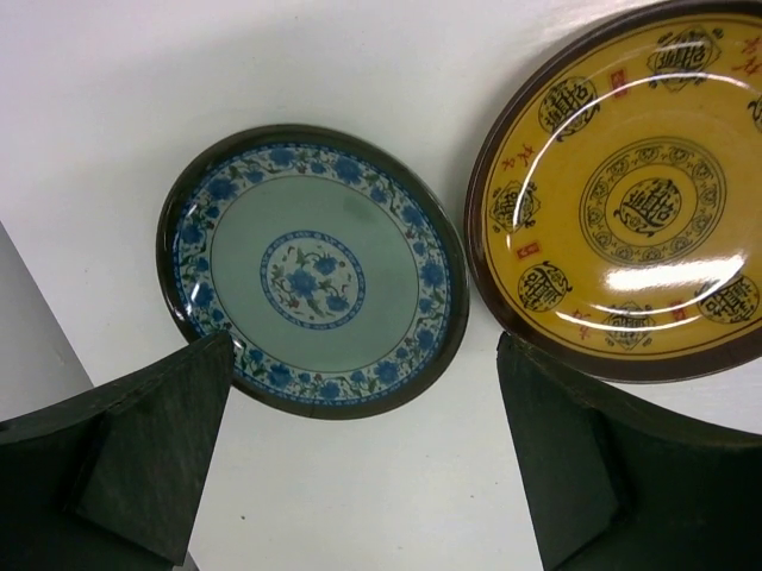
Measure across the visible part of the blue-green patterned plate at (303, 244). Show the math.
True size ≈ 14.8 cm
Edge pixels: (198, 158), (432, 381)
Size in pixels = √((432 - 198)² + (381 - 158)²) = 323 px
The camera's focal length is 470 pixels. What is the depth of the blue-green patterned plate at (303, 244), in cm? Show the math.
Distance = focal length · true size / size in pixels = 470 · 14.8 / 323 = 21.5 cm
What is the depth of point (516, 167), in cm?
18.8
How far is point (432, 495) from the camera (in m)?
0.29
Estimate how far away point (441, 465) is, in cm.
27.7
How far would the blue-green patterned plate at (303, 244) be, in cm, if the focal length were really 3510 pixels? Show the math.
Distance = focal length · true size / size in pixels = 3510 · 14.8 / 323 = 160.8 cm
